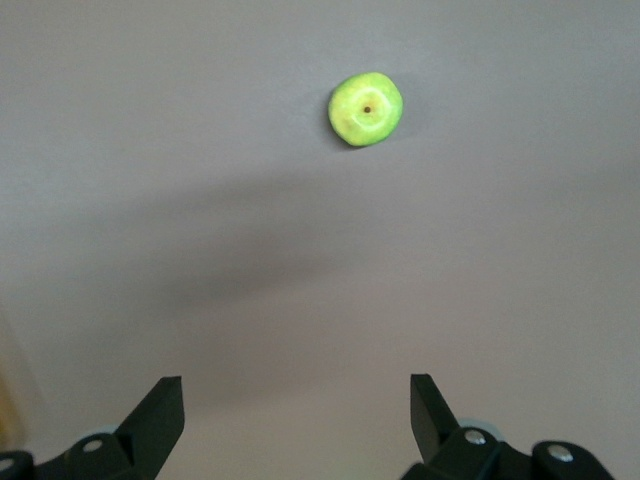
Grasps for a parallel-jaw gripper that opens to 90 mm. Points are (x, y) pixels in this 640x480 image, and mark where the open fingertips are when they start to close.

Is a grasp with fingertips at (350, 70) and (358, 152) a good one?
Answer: Yes

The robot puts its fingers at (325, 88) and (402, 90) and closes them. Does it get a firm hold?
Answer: Yes

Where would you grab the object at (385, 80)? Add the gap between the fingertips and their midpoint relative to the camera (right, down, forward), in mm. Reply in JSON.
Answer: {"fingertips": [[347, 72], [377, 148]], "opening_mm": 90, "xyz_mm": [45, -148, 438]}

